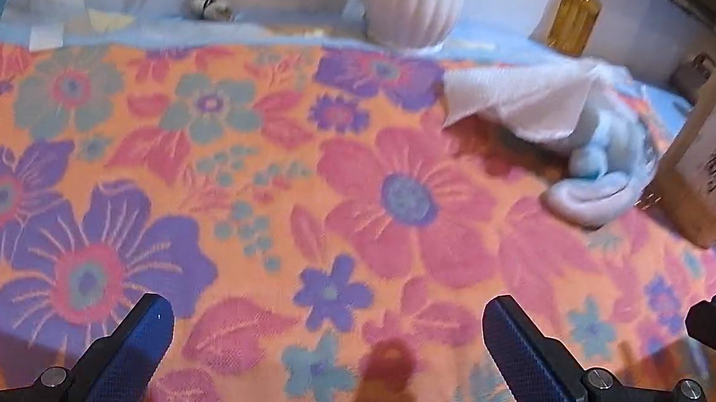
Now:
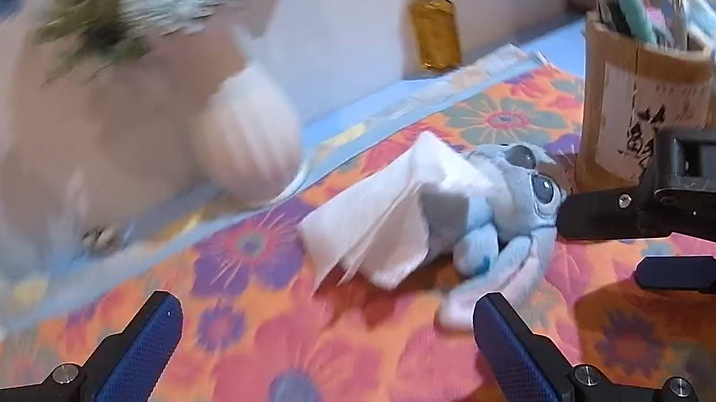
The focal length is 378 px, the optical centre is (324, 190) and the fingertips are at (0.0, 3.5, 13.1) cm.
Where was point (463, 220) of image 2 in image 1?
[590, 134]
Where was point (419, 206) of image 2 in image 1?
[588, 91]
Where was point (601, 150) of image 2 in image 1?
[684, 159]
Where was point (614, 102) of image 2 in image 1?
[712, 128]
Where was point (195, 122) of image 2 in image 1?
out of view
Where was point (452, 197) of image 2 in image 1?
[592, 110]
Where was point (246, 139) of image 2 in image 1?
out of view
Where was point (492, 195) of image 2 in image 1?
[615, 130]
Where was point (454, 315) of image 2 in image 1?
[561, 199]
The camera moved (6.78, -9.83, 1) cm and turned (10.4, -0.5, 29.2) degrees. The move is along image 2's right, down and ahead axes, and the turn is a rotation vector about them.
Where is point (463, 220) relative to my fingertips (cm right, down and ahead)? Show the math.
In image 1: (590, 134)
Lens distortion: too large to triangulate
Depth by eye ≈ 20.0 cm
Right of the camera ≈ 7.7 cm
Down from the camera ≈ 1.7 cm
Offset = (right, down, depth) - fingertips = (7.7, 1.7, 20.0) - (0.0, 3.5, 13.1) = (7.7, -1.8, 6.9) cm
Would the fingertips close on that exact spot? no
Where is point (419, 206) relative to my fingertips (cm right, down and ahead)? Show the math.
In image 1: (588, 91)
Lens distortion: too large to triangulate
Depth by eye ≈ 17.4 cm
Right of the camera = (x - centre x) * depth / focal length = (419 - 324) * 17.4 / 378 = 4.4 cm
Down from the camera = (y - centre y) * depth / focal length = (206 - 190) * 17.4 / 378 = 0.7 cm
Offset = (right, down, depth) - fingertips = (4.4, 0.7, 17.4) - (0.0, 3.5, 13.1) = (4.4, -2.8, 4.3) cm
Would the fingertips close on that exact spot? no
